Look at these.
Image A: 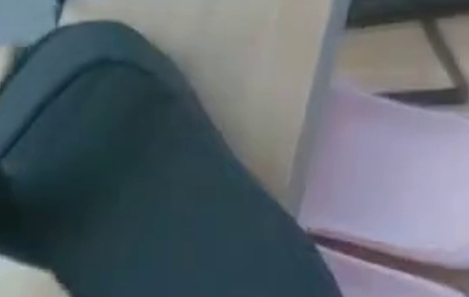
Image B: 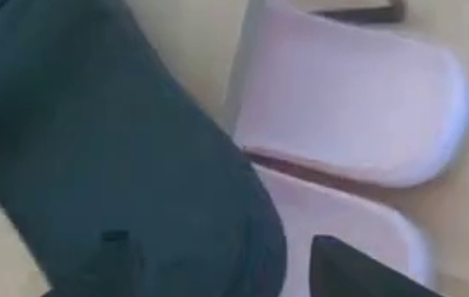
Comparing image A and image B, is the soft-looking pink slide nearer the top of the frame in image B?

yes

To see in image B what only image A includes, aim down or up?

up

